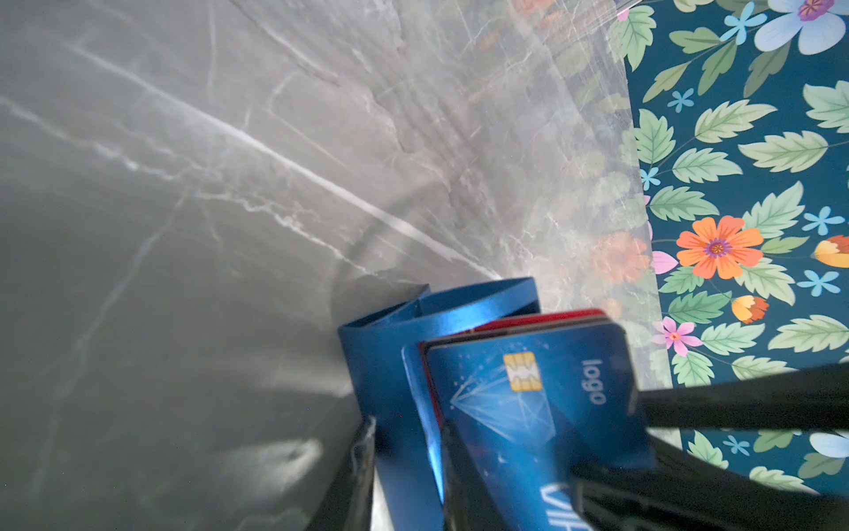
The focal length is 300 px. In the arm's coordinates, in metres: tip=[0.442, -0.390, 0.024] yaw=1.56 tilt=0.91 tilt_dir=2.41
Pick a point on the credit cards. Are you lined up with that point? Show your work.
Credit cards: pixel (528, 390)
Spot straight below the gripper: (412, 434)
Gap right in the picture ≈ 0.007 m
Gap up in the picture ≈ 0.017 m
Picture right, in the arm's axes = (cos(yaw), sin(yaw)) = (cos(1.56), sin(1.56)) = (0.011, 1.000)
Picture up, in the arm's axes = (-sin(yaw), cos(yaw)) = (-1.000, 0.011)
Move = gap right * picture right + gap up * picture up = 0.007 * (0.011, 1.000) + 0.017 * (-1.000, 0.011) = (-0.017, 0.007) m
Goal = tip + move = (0.442, -0.390) + (-0.017, 0.007) = (0.425, -0.383) m
Distance to move = sqrt((-0.017)^2 + 0.007^2) = 0.018 m
Lined up (within 0.02 m)? 0.018 < 0.02, so yes
